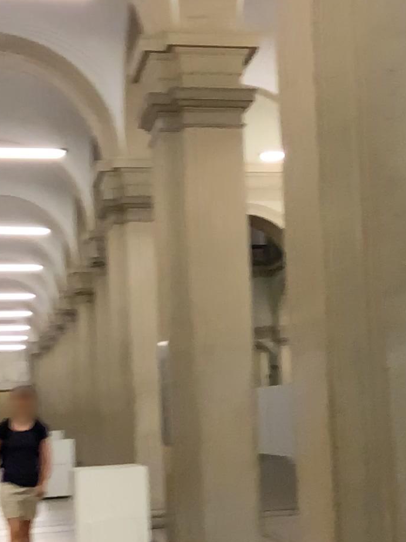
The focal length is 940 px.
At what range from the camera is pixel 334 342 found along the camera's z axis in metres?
4.14

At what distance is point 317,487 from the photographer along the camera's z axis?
418 centimetres

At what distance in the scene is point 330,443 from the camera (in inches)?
162

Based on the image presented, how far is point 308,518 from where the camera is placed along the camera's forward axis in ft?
14.0

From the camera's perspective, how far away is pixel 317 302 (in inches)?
166

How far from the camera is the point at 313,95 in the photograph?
4.43 metres

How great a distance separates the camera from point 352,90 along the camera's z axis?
14.0 feet

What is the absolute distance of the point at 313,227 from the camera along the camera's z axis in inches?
170
